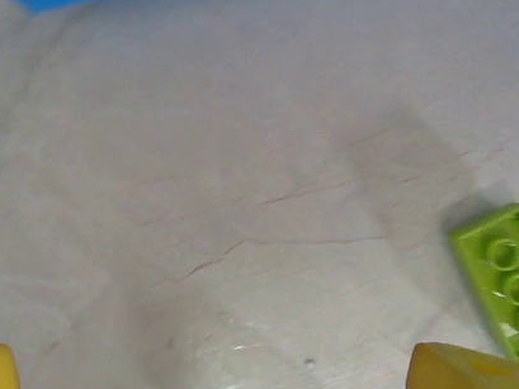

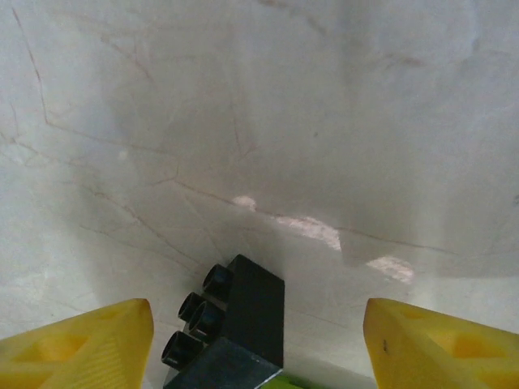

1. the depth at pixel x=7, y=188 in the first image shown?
0.20 m.
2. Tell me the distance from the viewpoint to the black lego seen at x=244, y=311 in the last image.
0.09 m.
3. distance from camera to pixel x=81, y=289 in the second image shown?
0.12 m.
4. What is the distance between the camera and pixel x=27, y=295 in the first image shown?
0.21 m.
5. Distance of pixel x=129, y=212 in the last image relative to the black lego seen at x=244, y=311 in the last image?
0.05 m.
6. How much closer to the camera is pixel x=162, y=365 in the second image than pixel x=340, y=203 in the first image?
0.08 m.
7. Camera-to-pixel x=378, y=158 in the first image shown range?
0.22 m.
